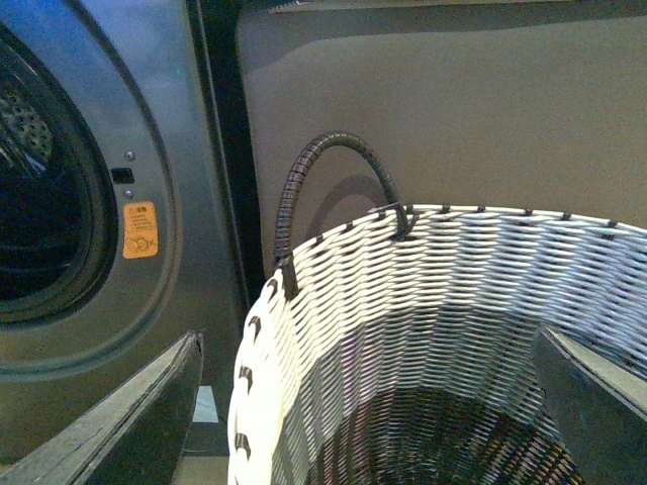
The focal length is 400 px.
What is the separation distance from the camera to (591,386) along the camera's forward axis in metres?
0.08

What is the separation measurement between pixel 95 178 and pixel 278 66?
7.78 inches

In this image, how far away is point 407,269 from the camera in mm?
386

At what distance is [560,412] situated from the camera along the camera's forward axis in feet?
0.28

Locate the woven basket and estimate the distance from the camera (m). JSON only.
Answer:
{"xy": [434, 293], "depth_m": 0.408}

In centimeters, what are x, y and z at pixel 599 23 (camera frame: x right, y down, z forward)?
(22.2, -18.0, 32.1)

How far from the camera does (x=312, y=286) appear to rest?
31.8cm

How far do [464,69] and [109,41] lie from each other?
0.28m

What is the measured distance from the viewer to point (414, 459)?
45.7cm

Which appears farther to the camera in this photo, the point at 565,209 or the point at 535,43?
the point at 565,209

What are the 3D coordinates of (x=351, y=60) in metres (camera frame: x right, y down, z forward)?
(0.022, -0.153, 0.327)

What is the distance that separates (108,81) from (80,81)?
24mm

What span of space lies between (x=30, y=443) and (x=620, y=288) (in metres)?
0.75

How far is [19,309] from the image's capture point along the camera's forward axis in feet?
1.51

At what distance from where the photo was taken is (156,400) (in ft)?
0.25

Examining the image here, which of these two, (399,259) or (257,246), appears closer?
(399,259)

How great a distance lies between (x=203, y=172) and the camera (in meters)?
0.36
